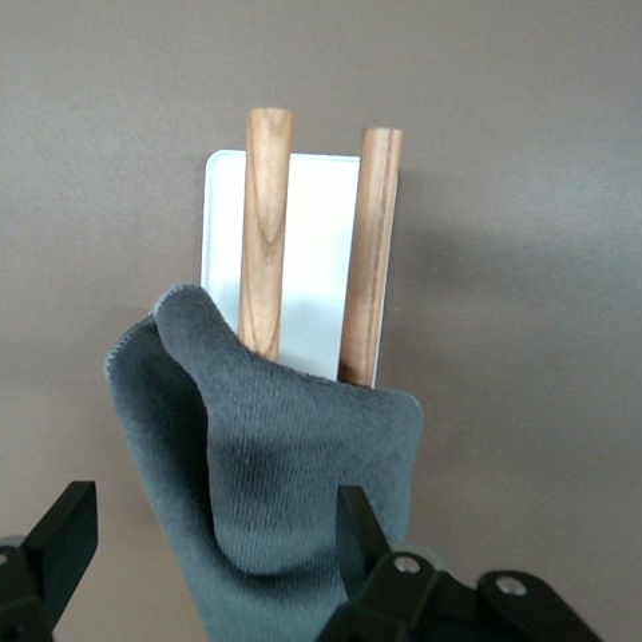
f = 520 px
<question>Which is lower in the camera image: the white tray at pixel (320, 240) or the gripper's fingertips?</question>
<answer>the gripper's fingertips</answer>
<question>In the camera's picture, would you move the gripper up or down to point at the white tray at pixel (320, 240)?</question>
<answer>up</answer>
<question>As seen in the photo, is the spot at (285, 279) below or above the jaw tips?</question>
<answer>above</answer>
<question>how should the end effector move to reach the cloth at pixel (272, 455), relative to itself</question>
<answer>right by 1.8 centimeters, then up by 1.7 centimeters, then forward by 1.5 centimeters</answer>
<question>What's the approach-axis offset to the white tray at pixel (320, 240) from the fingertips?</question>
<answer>14.0 centimeters</answer>
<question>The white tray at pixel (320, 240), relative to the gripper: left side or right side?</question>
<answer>right</answer>
